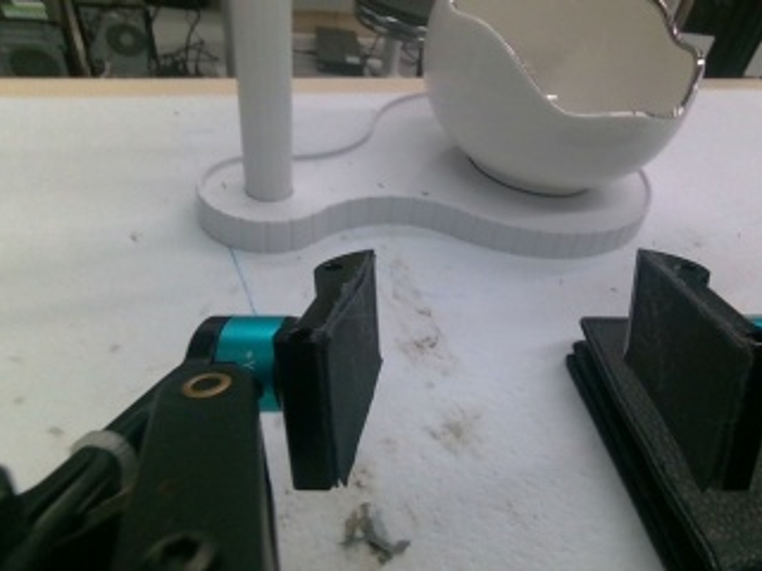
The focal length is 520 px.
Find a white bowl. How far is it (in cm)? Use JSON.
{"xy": [563, 77], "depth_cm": 30.6}
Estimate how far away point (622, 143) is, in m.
0.228
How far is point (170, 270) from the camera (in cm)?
19.8
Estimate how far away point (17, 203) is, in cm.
20.9
